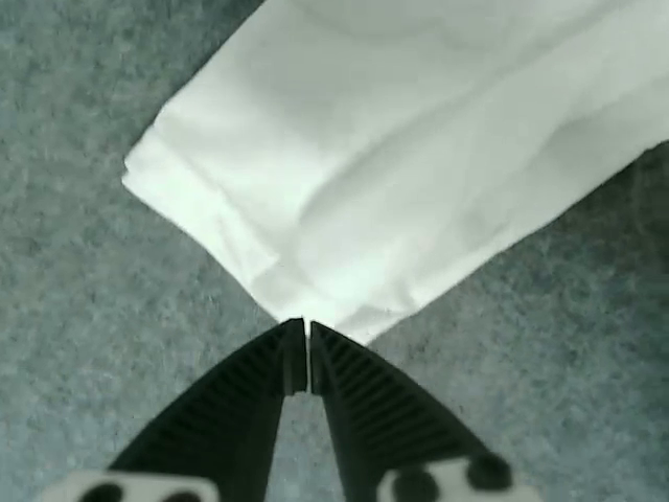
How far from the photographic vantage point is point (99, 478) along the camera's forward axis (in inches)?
2.89

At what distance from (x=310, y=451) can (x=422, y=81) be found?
0.605 feet

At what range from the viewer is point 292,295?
216mm

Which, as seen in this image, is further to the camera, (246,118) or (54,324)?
(54,324)

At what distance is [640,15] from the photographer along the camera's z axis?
167 millimetres

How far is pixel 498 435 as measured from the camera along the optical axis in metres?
0.227

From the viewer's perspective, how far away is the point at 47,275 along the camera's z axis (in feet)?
0.749

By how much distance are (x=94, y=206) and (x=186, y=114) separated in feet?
0.203

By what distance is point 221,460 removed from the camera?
3.28 inches

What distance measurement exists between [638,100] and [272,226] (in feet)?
0.495

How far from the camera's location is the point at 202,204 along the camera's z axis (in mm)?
208

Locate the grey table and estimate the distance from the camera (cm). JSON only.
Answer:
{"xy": [85, 315], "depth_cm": 23.3}

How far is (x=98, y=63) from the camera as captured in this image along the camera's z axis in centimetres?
19.5

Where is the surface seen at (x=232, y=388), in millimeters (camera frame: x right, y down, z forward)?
(-22, 30, 102)

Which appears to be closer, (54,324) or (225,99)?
(225,99)

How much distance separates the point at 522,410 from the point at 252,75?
191 mm

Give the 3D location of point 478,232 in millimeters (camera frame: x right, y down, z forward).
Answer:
(61, -8, 198)

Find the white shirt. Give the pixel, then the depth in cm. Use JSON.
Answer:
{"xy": [418, 157], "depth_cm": 19.1}
